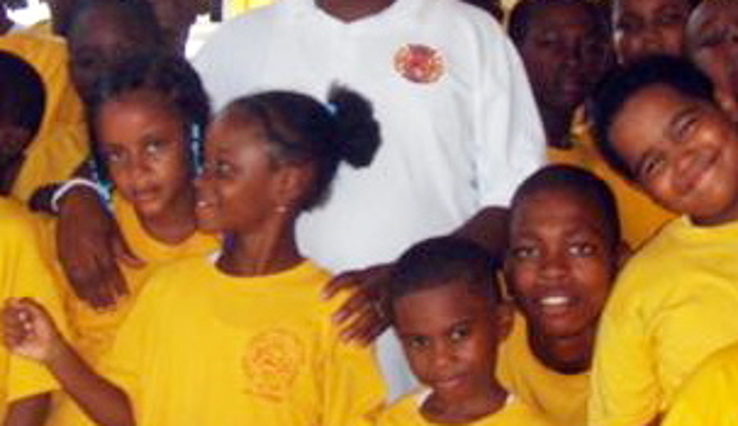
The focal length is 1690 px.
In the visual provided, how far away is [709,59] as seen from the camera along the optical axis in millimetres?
3480

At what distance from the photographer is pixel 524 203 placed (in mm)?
2910

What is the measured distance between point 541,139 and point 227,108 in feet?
2.01

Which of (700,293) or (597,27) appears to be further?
(597,27)

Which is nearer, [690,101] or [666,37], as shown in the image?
[690,101]

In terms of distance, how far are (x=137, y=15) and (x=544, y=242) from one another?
1.21 metres

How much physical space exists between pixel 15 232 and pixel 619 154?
1052mm

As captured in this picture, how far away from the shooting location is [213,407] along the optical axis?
2.79 meters

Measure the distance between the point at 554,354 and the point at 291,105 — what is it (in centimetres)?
64

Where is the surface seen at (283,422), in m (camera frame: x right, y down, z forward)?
(-0.14, 0.34, 2.80)

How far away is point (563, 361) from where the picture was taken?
2.99 metres

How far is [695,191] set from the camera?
2662mm

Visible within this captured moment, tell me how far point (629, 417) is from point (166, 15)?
2325mm

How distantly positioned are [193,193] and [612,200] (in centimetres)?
77

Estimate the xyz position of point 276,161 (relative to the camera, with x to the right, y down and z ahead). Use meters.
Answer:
(-0.16, -0.09, 2.91)

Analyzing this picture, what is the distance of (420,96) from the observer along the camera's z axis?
3.14 metres

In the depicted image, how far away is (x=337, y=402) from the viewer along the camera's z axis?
111 inches

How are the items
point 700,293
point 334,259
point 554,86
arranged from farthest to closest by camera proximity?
point 554,86 > point 334,259 > point 700,293

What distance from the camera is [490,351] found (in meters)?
2.80

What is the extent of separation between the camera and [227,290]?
2.85 metres

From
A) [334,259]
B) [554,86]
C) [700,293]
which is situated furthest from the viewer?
[554,86]

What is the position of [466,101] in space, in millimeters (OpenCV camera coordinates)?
(184, -212, 3180)
